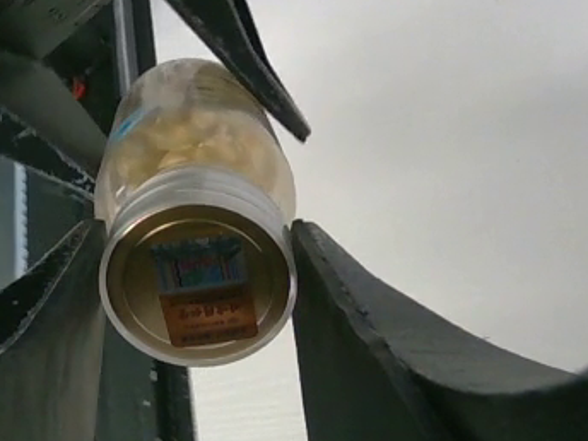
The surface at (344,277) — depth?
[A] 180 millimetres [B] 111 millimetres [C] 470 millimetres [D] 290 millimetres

[B] 111 millimetres

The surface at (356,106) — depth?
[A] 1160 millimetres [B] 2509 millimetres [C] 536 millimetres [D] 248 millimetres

[C] 536 millimetres

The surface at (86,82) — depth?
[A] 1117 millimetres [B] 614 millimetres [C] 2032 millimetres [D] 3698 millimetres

[B] 614 millimetres

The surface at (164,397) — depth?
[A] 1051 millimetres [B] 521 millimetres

[B] 521 millimetres

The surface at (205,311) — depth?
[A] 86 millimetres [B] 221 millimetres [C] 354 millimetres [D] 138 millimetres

[D] 138 millimetres

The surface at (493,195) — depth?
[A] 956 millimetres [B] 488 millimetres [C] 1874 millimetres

[B] 488 millimetres

